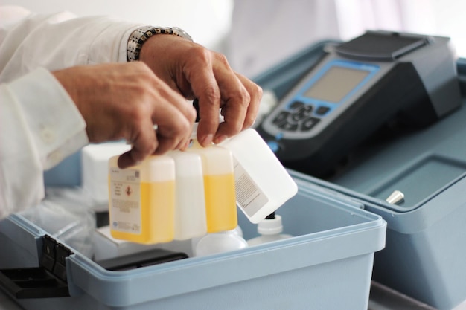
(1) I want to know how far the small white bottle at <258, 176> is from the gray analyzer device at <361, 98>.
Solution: My estimate is 271 mm.
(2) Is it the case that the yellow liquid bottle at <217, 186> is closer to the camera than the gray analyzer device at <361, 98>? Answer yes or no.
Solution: Yes.
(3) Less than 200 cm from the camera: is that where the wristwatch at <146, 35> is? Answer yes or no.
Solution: Yes.
